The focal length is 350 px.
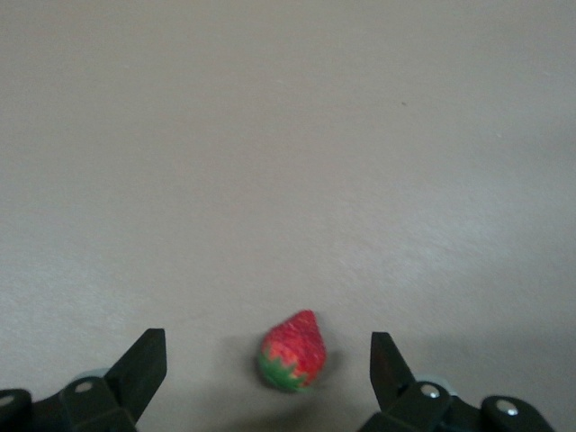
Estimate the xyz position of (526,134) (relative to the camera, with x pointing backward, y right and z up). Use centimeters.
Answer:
(-22.8, 15.6, 5.6)

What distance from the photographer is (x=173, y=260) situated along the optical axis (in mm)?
197

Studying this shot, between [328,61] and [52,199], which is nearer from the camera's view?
[52,199]

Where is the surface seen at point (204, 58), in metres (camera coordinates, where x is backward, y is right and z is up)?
(-0.243, -0.060, 0.113)

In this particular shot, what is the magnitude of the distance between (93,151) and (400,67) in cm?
21.3

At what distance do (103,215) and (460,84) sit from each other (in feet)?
0.815

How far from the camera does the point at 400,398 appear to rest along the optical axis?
10.3 cm

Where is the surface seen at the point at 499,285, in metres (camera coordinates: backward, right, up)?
(-0.196, 0.118, -0.037)

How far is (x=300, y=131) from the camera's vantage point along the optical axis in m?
0.225

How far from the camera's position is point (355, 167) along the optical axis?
0.714 ft

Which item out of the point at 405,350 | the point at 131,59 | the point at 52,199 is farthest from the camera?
the point at 131,59

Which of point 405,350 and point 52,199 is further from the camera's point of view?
point 52,199

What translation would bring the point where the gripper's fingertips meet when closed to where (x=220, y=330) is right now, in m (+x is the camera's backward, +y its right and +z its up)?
(-0.021, -0.027, 0.003)

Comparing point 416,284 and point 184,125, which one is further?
point 184,125

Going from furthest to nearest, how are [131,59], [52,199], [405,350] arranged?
[131,59] → [52,199] → [405,350]

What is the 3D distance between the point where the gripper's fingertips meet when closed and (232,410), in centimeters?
3.9

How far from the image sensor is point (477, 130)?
0.749 feet

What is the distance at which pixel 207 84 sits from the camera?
23.6 centimetres

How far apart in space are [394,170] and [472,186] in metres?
0.049

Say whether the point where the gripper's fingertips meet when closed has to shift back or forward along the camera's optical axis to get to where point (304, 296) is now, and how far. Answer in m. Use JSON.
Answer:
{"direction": "forward", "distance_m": 0.028}

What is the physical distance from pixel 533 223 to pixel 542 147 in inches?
2.19

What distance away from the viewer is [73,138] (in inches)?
8.67

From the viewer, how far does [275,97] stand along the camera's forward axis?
23.4 centimetres

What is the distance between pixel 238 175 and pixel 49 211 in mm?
114

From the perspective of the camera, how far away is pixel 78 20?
0.251m

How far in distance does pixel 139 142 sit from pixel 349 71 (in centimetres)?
14.9

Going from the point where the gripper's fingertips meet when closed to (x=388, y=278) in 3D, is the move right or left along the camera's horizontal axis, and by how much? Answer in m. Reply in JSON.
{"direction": "right", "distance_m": 0.065}
